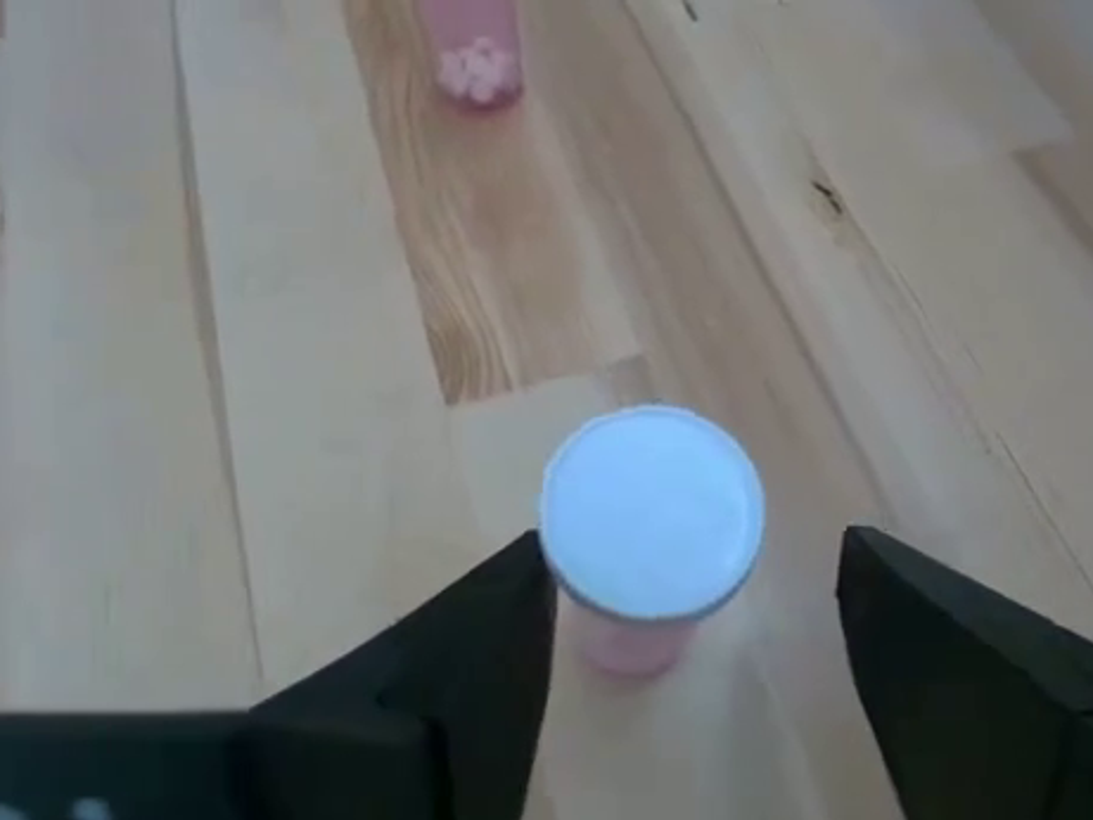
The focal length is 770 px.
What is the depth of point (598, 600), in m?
0.089
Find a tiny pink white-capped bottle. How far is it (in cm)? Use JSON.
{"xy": [480, 62], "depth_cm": 20.0}
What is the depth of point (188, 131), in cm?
19.3
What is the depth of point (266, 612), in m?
0.141
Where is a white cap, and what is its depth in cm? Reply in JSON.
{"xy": [653, 501], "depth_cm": 9.4}
